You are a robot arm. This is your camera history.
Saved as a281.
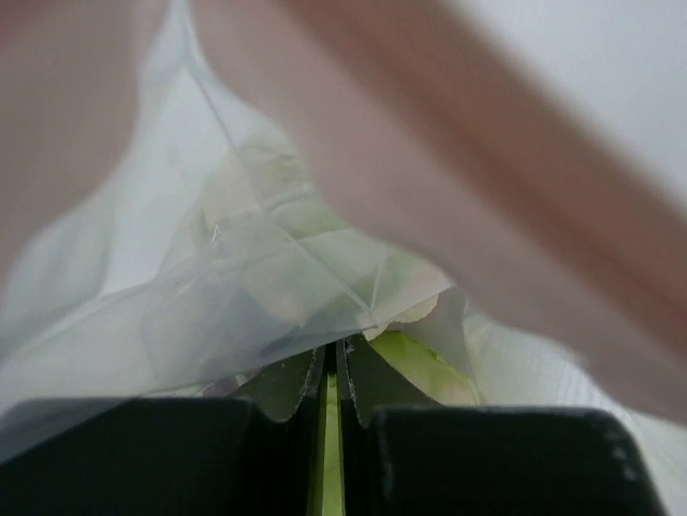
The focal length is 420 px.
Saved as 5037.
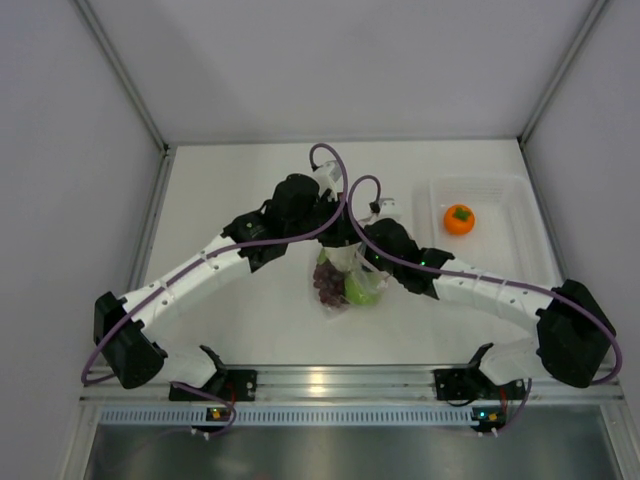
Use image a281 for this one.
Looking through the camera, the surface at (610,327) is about 8.6 inches away.
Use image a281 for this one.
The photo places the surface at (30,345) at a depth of 9.7 inches.
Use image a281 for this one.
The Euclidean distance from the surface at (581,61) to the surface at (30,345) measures 13.8 inches.
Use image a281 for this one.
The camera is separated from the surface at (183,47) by 9.7 inches.
